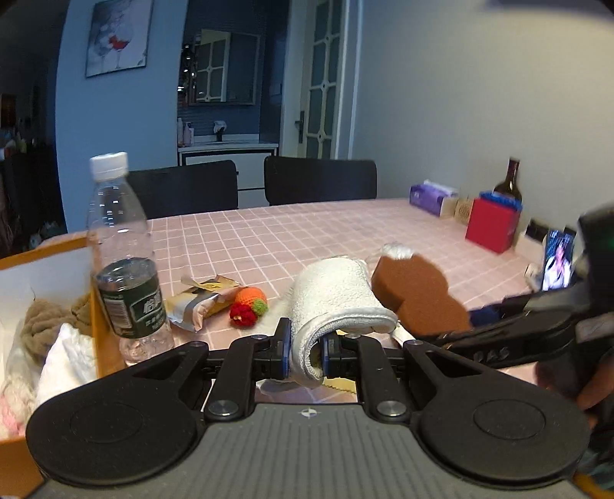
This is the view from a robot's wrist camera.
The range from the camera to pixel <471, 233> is 0.689 m.
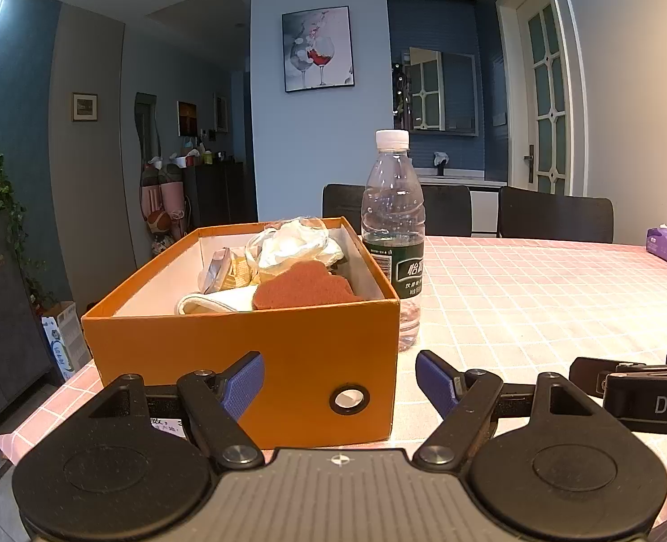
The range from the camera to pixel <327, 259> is 0.350 m.
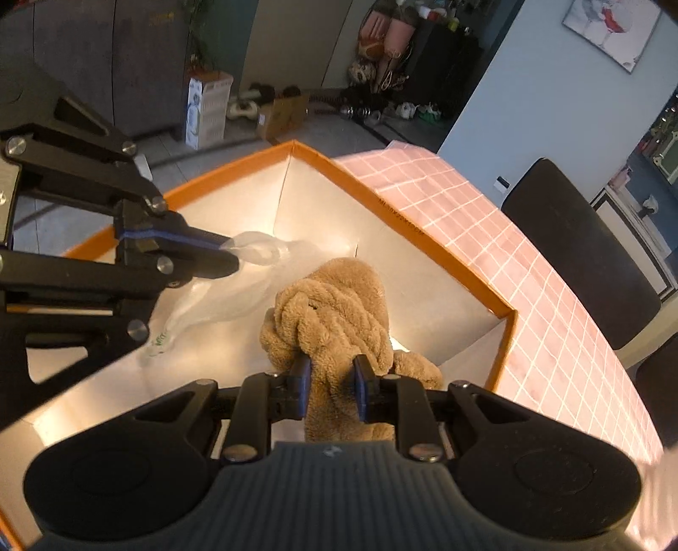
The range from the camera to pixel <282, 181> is 0.262 m.
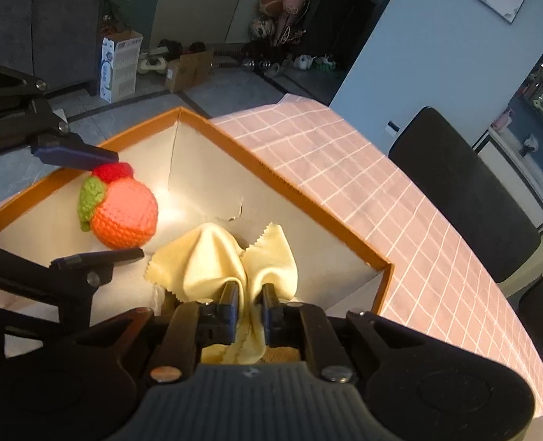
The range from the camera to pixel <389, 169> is 0.535 m.
